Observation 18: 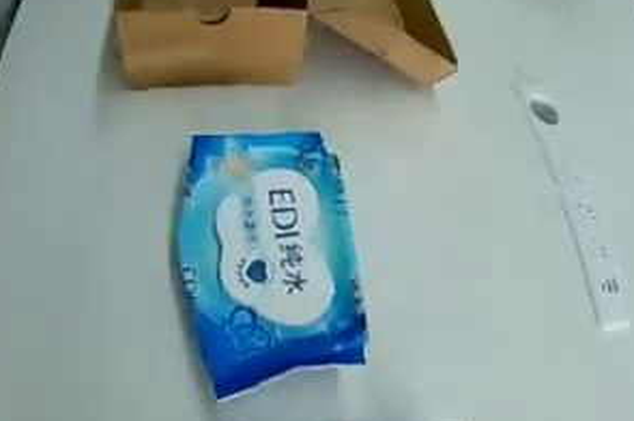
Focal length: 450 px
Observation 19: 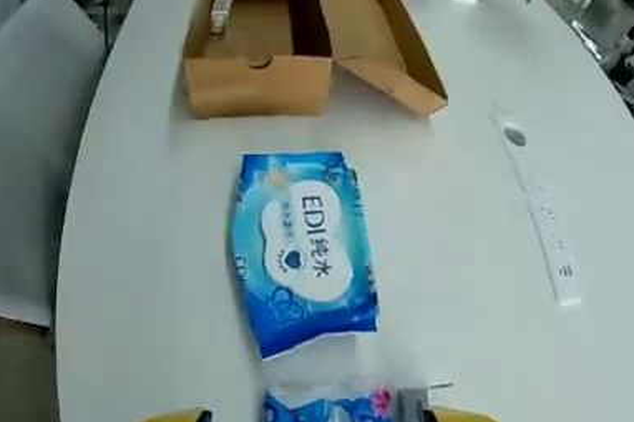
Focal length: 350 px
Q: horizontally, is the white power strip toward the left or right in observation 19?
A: right
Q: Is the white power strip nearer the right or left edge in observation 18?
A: right
